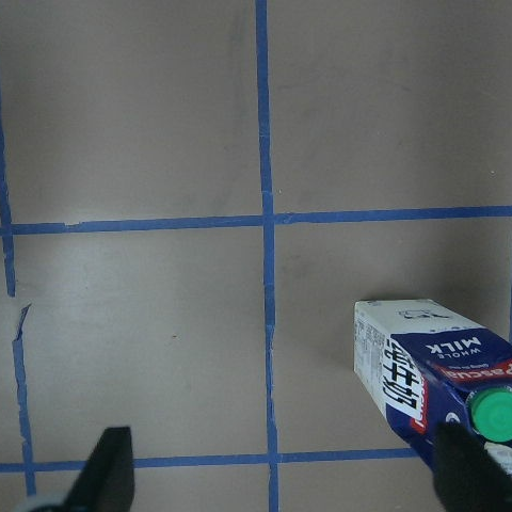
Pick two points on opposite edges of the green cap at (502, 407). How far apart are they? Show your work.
True size ≈ 3.1 cm
Edges: (502, 388), (502, 441)
Size in pixels = 441 - 388 = 53 px
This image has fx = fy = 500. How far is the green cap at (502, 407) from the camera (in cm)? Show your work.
Depth = focal length * true size / size in pixels = 500 * 3.1 / 53 = 29.2 cm
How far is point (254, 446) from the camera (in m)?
0.49
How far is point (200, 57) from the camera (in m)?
0.44
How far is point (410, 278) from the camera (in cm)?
47.4
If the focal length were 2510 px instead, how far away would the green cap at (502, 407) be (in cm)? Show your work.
Depth = focal length * true size / size in pixels = 2510 * 3.1 / 53 = 146.8 cm
